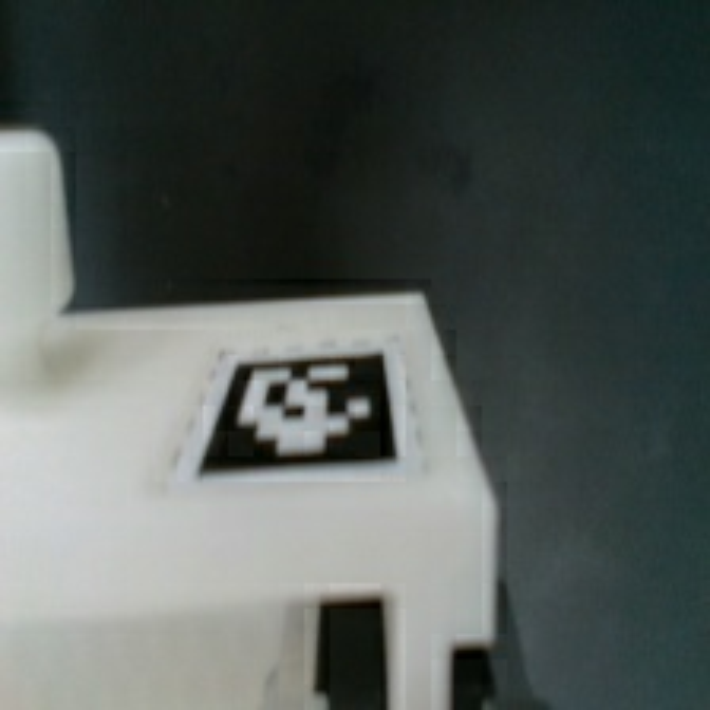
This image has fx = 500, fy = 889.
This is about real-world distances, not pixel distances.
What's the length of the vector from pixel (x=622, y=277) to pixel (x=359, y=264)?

about 7.1 cm

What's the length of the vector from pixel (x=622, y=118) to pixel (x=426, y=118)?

about 5.0 cm

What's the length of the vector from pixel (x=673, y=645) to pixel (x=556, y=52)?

about 11.1 cm

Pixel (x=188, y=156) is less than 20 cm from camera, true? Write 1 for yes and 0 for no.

1

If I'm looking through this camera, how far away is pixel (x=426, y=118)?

about 12.6 cm

